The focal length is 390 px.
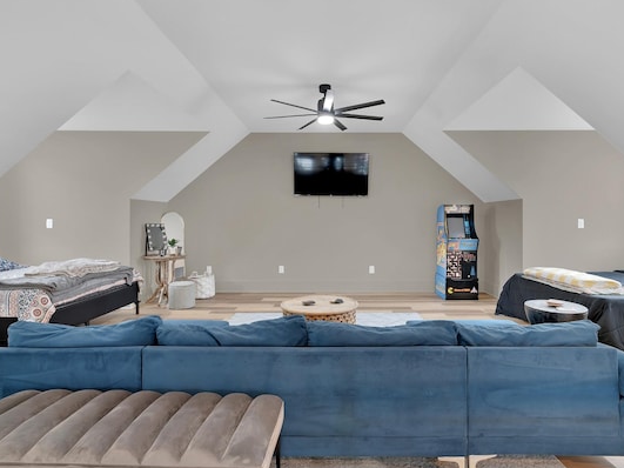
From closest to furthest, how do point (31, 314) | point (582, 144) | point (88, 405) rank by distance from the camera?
point (88, 405) → point (31, 314) → point (582, 144)

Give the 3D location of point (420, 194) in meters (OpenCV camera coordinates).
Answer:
(1.84, -0.67, 6.57)

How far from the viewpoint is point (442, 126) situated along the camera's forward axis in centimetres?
518

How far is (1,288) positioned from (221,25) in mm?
3132

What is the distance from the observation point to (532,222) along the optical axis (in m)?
5.42

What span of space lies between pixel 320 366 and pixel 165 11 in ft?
8.70

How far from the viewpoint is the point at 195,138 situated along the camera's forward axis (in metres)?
5.47

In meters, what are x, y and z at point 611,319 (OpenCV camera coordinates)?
(2.69, 0.76, 3.40)

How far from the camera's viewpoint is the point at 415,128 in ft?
19.3

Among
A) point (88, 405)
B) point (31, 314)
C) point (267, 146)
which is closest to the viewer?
point (88, 405)

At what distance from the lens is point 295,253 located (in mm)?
6706

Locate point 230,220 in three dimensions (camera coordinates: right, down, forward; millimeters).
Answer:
(-1370, -229, 6748)

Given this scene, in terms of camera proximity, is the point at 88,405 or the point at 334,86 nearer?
the point at 88,405

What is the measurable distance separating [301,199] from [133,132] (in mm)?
2689

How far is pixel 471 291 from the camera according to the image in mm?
5930

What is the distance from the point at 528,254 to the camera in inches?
213

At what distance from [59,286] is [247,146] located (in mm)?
3704

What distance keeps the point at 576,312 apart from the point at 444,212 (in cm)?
390

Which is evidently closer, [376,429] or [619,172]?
[376,429]

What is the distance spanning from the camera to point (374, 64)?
12.1 ft

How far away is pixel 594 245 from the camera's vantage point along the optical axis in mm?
5480

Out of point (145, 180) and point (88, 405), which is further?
point (145, 180)

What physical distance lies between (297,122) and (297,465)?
4966 millimetres
